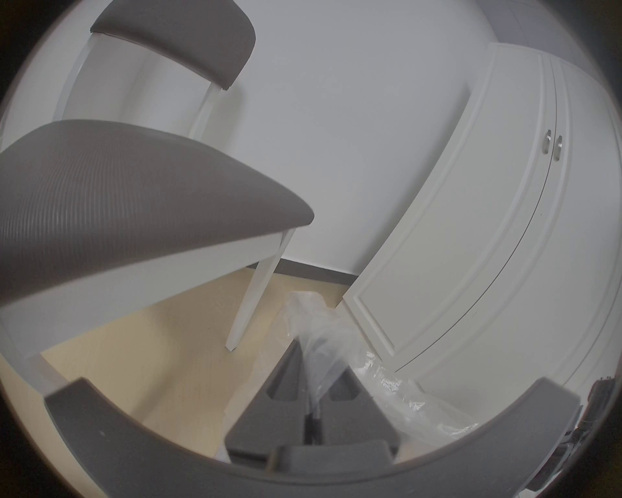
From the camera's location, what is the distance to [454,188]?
45.2 centimetres

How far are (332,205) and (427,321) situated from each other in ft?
1.903

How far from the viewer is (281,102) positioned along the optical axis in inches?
16.86

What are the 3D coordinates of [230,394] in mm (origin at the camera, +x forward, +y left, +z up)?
(305, 197, -353)

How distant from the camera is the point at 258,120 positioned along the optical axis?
0.440 metres

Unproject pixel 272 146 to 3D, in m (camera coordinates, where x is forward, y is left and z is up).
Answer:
(0.508, 0.131, 0.348)

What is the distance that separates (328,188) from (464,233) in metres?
0.524

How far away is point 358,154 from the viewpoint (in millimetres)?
618

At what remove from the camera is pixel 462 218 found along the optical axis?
1.374 feet

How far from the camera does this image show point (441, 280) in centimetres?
44.5

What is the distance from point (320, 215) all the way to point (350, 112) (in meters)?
0.433

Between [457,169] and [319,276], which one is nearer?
[457,169]

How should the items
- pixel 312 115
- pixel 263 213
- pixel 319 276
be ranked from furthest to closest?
1. pixel 319 276
2. pixel 312 115
3. pixel 263 213

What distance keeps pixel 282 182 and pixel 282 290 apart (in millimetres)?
458

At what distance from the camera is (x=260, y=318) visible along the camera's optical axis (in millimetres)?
552

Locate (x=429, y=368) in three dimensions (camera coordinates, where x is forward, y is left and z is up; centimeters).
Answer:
(39.3, -37.6, -37.8)

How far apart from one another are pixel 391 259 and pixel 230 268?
59.9 centimetres

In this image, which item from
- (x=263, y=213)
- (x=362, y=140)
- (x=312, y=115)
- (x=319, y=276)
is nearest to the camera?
(x=263, y=213)

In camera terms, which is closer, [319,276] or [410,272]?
[410,272]

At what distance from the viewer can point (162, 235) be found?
61mm

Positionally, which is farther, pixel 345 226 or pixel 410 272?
pixel 345 226

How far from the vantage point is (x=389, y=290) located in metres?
0.592

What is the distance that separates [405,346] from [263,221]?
0.618 m
